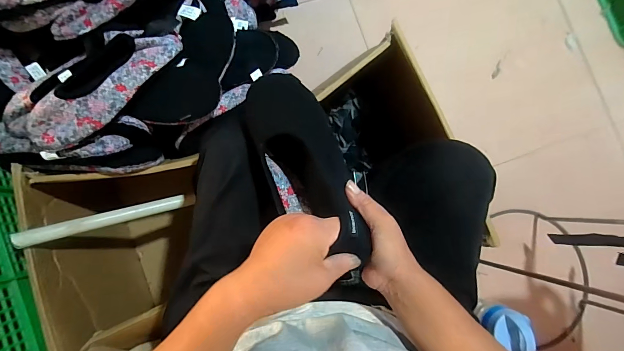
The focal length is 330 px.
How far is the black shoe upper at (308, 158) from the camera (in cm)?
40.7
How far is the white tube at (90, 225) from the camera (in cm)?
57.5
